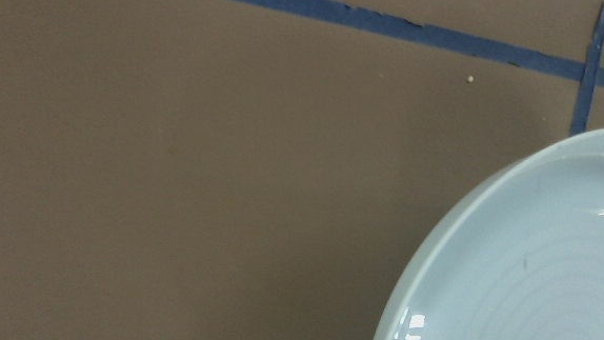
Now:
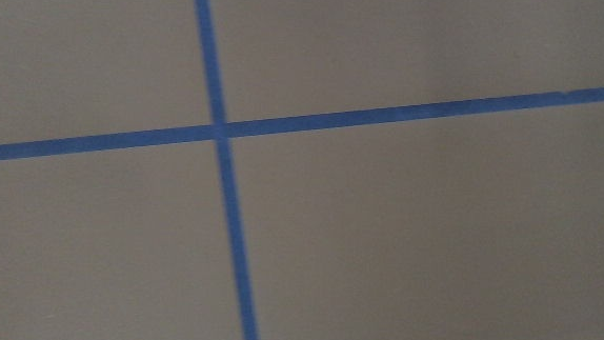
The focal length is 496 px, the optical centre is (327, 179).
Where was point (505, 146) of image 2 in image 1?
[119, 17]
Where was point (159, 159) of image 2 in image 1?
out of view
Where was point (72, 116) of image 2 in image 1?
out of view
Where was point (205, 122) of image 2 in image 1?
out of view
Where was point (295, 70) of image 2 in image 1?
out of view
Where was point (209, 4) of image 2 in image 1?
out of view
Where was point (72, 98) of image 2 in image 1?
out of view
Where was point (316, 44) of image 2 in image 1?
out of view
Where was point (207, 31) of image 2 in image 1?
out of view
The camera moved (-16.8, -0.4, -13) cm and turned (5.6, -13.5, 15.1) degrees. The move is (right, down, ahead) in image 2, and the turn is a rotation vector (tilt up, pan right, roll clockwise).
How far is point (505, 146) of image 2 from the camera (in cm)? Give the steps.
Same point in image 1: (119, 17)
Lens distortion: small
With the camera's turn undone = (119, 17) rotated by (-5.6, 13.5, -15.1) degrees = (223, 118)
Shift in x = 223 - 505 = -282 px
Pixels from centre = 223 - 327 = -104 px
Depth = (focal length · move right - pixels from centre · move ahead) / shift = (496 · (-16.8) - (-104) · (-13)) / (-282) = (-8332.8 - 1352) / (-282) = -9684.8 / (-282) = 34.3 cm
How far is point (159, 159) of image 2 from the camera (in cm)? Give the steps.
Same point in image 1: out of view, so can't triangulate
Depth ≈ 33.4 cm
